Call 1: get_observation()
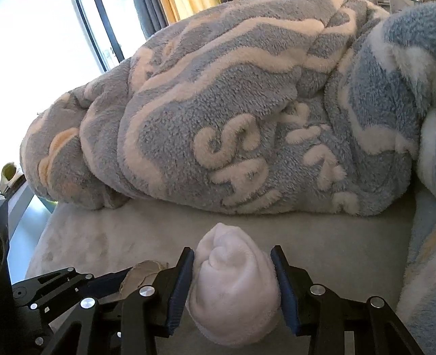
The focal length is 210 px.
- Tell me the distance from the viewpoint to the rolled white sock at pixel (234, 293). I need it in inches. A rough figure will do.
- 3 in.
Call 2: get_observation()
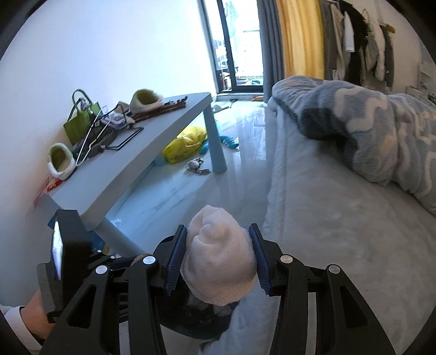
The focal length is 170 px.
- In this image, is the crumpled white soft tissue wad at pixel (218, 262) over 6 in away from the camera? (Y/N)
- N.
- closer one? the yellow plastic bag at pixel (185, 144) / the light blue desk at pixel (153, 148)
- The light blue desk.
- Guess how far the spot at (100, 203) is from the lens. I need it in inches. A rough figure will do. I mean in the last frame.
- 11 in.
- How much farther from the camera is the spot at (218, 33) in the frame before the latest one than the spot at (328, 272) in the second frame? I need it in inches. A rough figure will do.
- 4 in.
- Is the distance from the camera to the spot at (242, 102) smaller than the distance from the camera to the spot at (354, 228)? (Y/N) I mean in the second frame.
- N.
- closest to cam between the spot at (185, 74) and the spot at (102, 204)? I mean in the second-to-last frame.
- The spot at (185, 74).
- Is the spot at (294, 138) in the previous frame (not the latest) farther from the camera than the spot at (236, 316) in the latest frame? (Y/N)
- N.
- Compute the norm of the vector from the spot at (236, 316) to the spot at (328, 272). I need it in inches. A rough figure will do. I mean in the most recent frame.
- 8 in.
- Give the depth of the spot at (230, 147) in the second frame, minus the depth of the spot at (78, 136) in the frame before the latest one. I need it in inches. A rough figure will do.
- 37 in.
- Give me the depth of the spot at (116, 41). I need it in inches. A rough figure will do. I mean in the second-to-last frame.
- 65 in.
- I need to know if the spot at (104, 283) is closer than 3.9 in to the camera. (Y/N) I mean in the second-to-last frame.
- N.
